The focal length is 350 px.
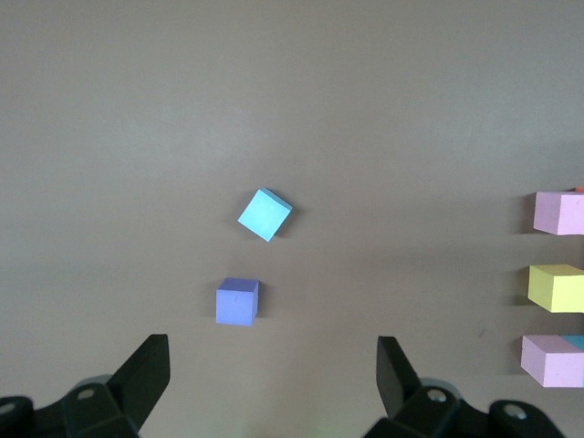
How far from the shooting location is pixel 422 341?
63.1cm

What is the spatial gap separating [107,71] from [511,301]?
0.793m

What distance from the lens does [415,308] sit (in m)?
0.621

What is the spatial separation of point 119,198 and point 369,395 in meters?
0.578

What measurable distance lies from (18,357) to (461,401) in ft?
2.772

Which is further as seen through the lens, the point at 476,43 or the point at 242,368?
the point at 242,368

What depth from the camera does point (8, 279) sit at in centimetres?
65.5

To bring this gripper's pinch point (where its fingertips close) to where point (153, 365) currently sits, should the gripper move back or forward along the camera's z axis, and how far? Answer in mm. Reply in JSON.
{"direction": "back", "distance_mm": 28}

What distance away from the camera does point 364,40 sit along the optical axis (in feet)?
1.818

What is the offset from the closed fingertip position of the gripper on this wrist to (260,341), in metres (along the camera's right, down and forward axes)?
(-0.053, 0.156, 0.485)

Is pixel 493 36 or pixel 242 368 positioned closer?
pixel 493 36

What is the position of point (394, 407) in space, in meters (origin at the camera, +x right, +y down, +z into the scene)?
(0.035, 0.065, 0.125)

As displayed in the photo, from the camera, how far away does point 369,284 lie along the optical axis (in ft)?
2.027

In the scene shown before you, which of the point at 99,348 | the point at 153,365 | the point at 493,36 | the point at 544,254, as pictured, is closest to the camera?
the point at 153,365

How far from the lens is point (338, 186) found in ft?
1.947

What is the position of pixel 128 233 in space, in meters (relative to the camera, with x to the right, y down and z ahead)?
(-0.297, 0.018, 0.628)

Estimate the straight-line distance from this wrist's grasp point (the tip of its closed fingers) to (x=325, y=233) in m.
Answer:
0.450

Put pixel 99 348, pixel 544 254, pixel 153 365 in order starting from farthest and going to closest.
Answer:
pixel 99 348 > pixel 544 254 > pixel 153 365

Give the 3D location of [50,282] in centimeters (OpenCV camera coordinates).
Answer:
(-45.4, 11.1, 65.1)

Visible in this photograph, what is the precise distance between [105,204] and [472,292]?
662mm

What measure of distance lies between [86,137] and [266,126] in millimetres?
314

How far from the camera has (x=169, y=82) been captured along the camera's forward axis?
0.581 m

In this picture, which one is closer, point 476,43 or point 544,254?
point 476,43

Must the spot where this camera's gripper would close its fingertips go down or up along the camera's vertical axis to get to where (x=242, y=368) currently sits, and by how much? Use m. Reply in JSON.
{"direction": "down", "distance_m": 0.210}

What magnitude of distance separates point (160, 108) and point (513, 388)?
0.796 meters

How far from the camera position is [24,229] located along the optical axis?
63.7cm

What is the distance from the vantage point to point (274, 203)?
546 mm
